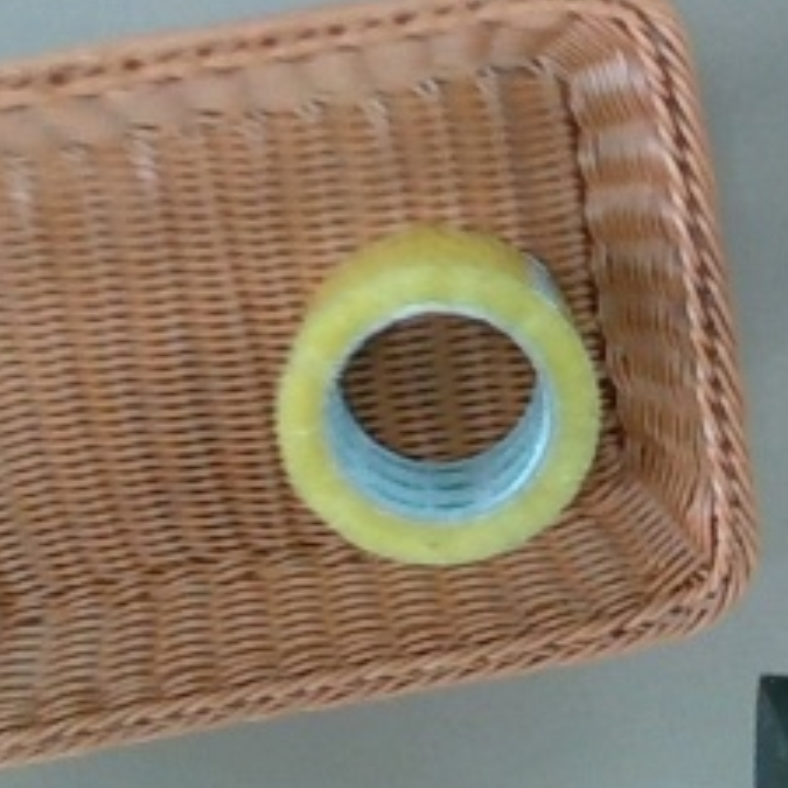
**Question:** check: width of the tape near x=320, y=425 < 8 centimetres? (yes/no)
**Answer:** no

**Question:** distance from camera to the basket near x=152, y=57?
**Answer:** 425 millimetres

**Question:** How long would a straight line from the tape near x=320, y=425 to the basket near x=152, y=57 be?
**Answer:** 138 millimetres

